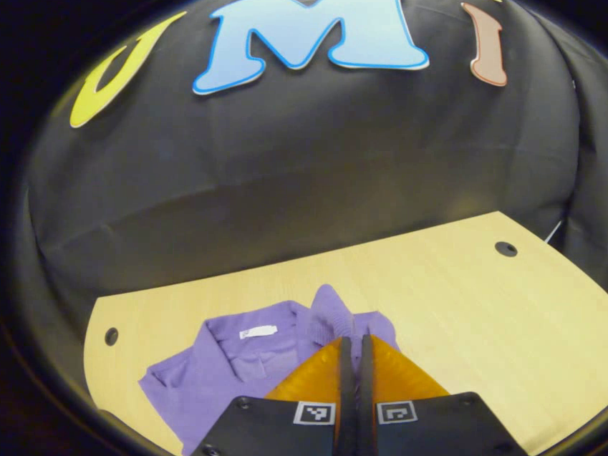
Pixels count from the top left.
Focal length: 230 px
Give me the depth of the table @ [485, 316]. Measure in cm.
I'd say 23.2 centimeters.
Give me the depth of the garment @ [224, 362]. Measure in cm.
I'd say 26.3 centimeters.
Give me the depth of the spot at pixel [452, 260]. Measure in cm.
I'd say 36.0 centimeters.
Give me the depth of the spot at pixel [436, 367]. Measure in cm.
I'd say 19.5 centimeters.
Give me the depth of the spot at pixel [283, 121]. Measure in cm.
I'd say 34.1 centimeters.
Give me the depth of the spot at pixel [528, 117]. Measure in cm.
I'd say 29.6 centimeters.
